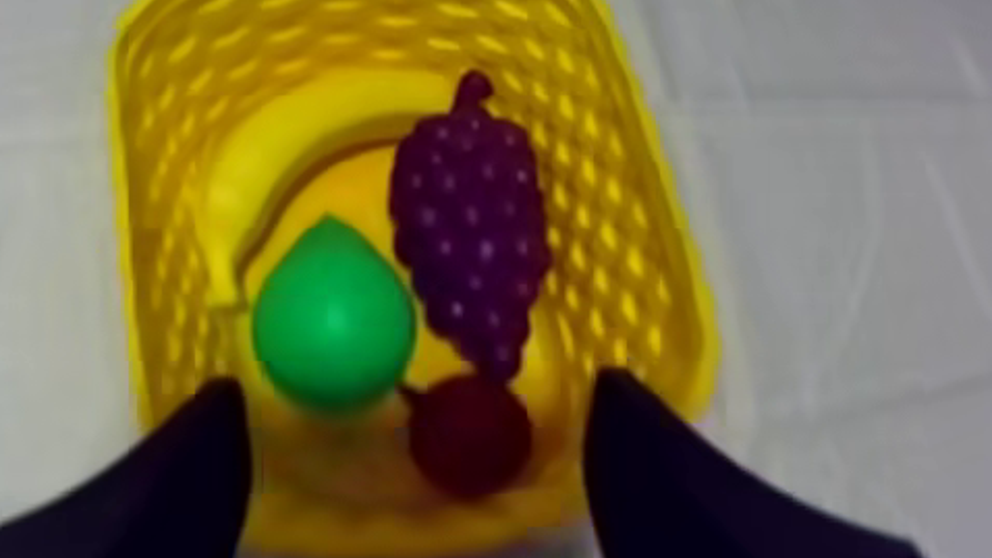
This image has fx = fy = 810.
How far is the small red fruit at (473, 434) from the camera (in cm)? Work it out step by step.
Real span ≈ 4.3 cm
Endpoints: (414, 456), (527, 415)
Apparent span = sqrt((527 - 414)^2 + (456 - 415)^2) = 120 px
Depth = focal length * real span / apparent span = 810 * 4.3 / 120 = 29.0 cm
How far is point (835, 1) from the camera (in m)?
0.441
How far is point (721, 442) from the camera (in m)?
0.332
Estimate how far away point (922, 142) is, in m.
0.411
